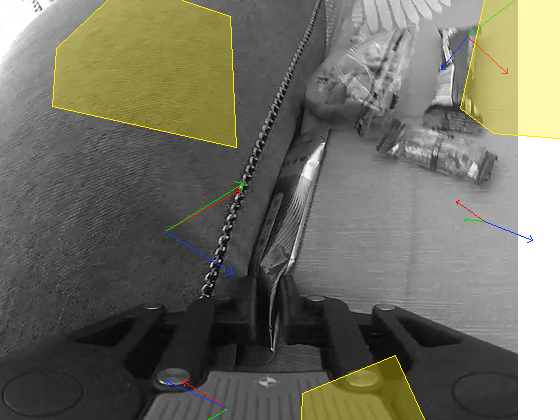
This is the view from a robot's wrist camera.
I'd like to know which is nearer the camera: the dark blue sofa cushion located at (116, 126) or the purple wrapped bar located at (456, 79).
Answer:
The dark blue sofa cushion is nearer.
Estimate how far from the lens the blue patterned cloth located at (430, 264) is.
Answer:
It's about 13.8 centimetres away.
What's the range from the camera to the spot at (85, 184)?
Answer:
The depth is 9.1 centimetres.
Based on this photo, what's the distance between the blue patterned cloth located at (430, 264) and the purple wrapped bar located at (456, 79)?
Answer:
11.9 centimetres or so.
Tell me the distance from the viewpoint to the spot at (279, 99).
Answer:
I'd estimate 19.7 centimetres.
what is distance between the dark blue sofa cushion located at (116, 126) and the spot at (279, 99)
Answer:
Just about 12.3 centimetres.
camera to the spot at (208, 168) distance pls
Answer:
That's 14.0 centimetres.
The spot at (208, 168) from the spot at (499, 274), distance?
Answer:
Best guess: 14.5 centimetres.
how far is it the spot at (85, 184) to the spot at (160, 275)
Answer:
Around 4.5 centimetres, point to point.
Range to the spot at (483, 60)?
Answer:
It's roughly 17.9 centimetres from the lens.
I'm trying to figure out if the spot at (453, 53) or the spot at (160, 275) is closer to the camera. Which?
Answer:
the spot at (160, 275)
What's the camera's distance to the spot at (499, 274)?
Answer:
Looks like 11.8 centimetres.
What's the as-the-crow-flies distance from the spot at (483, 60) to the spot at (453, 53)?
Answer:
roughly 3.6 centimetres
